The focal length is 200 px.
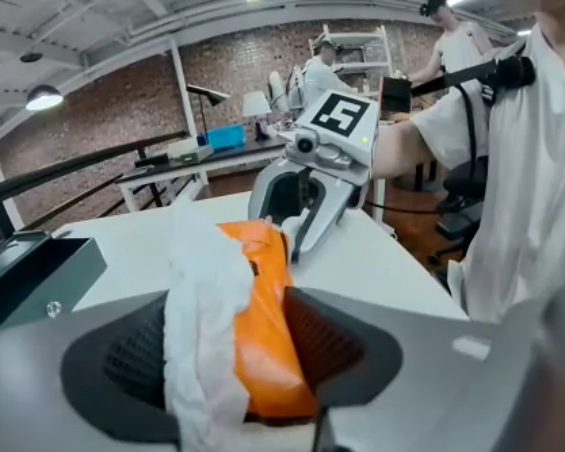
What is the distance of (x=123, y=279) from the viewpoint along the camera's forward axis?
9.26 inches

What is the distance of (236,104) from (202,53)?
36.27 inches

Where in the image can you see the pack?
(277, 348)

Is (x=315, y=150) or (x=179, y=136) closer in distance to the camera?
(x=315, y=150)

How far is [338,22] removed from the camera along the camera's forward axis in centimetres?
221.7

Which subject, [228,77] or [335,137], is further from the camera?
[228,77]

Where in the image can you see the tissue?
[201,330]

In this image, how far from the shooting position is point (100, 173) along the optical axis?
254.2 cm

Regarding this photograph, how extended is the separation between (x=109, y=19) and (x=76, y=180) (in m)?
2.865

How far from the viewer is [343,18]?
215.4 cm

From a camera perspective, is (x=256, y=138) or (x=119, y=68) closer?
(x=256, y=138)

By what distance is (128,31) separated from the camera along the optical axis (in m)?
1.380

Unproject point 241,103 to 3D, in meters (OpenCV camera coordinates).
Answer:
(-0.512, -1.718, 2.503)

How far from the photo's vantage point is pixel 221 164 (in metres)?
0.984

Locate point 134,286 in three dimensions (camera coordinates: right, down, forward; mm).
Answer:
(-189, 89, 226)

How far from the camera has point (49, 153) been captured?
2124 mm

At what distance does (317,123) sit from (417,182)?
210.2 centimetres

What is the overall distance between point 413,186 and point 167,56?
11.690 ft

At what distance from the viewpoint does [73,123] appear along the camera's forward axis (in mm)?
2050
